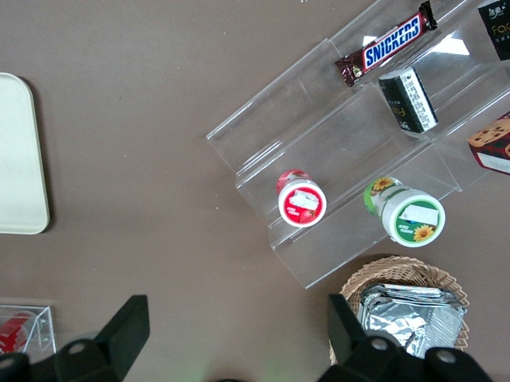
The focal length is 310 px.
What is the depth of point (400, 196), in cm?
29.7
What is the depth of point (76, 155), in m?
0.508
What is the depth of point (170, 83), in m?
0.479
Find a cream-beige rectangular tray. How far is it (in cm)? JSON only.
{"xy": [24, 202], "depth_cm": 52.7}
